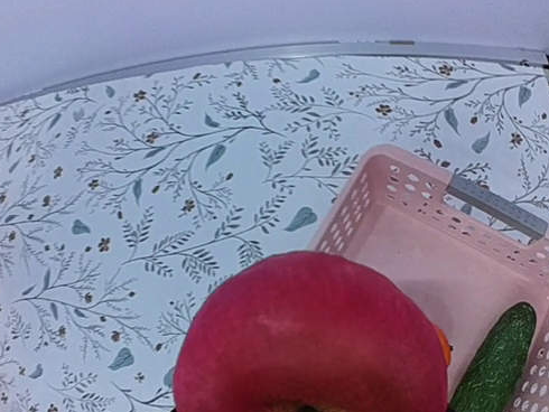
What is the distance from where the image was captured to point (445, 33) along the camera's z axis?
39.0cm

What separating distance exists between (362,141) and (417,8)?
173 millimetres

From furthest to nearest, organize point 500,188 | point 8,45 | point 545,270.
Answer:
1. point 8,45
2. point 500,188
3. point 545,270

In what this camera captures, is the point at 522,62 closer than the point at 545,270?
No

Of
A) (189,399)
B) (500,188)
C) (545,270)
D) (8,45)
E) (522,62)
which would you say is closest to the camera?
(189,399)

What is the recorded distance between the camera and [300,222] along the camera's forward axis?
1.148ft

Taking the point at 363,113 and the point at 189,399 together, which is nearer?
the point at 189,399

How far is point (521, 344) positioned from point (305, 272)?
0.822 feet

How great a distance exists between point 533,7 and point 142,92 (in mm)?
483

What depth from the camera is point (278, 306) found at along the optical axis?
7.6 cm

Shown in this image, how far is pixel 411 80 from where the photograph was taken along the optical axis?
0.38m

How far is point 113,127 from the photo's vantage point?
44.9cm

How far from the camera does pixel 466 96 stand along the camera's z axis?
0.36 metres

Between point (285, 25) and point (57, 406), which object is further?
point (285, 25)

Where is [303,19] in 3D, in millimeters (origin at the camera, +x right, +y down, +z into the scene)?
(30, -216, 407)

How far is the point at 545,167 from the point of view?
31.4 centimetres

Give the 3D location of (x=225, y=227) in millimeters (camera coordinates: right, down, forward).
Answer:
(-47, 21, 364)

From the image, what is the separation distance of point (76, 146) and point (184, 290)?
0.26 metres

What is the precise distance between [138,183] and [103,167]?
0.204 feet

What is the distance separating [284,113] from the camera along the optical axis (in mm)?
398

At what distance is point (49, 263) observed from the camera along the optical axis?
40.0 cm

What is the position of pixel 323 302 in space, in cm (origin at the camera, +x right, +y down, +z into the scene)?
(1.0, 2.0, 7.5)

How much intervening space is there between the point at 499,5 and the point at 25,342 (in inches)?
26.36
